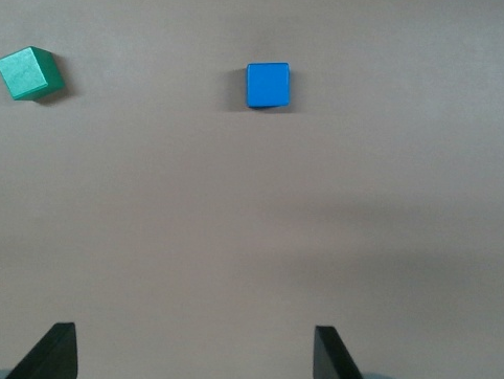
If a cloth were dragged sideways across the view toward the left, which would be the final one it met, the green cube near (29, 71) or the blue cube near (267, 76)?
the green cube
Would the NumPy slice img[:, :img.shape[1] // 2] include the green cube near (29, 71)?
yes
